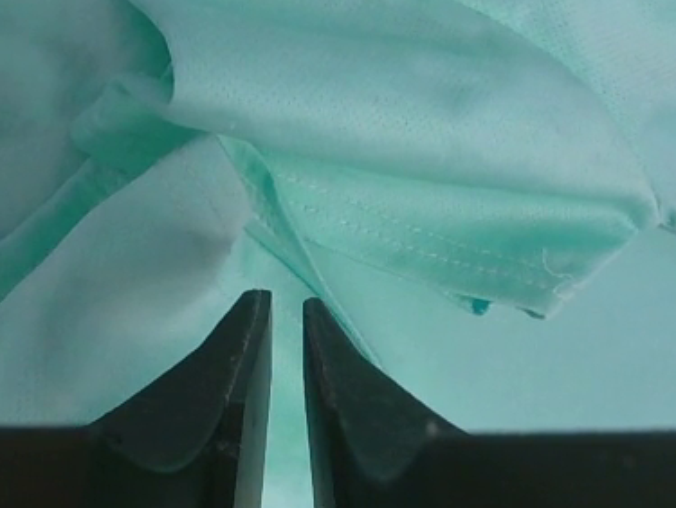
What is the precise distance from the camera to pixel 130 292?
149 mm

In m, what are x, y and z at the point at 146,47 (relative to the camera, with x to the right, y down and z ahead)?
(-0.047, -0.050, 0.168)

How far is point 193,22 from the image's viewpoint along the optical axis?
0.428 feet

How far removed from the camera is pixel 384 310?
0.22 m

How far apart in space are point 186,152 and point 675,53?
0.16 m

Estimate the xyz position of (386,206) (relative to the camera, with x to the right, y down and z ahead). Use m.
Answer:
(0.013, -0.013, 0.195)

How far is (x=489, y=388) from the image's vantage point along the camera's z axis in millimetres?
250

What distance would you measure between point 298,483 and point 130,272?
0.335ft

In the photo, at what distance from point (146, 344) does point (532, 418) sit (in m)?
0.16

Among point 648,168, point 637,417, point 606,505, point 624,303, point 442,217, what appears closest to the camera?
point 606,505

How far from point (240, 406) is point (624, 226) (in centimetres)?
15.6

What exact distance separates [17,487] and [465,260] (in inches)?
7.10

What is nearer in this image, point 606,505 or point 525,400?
point 606,505

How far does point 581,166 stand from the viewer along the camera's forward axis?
18.7 centimetres

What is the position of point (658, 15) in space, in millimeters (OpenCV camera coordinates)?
(96, -72, 215)

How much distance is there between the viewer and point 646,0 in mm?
212

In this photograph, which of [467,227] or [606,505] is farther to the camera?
[467,227]

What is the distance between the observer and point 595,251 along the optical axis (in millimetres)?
212

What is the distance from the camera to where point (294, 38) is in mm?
141

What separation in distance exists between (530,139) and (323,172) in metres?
0.05

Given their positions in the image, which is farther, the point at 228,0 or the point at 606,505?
the point at 228,0

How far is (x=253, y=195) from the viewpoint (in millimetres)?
169

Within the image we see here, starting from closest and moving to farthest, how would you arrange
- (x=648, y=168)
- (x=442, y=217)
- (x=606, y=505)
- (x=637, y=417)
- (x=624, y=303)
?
1. (x=606, y=505)
2. (x=442, y=217)
3. (x=648, y=168)
4. (x=624, y=303)
5. (x=637, y=417)
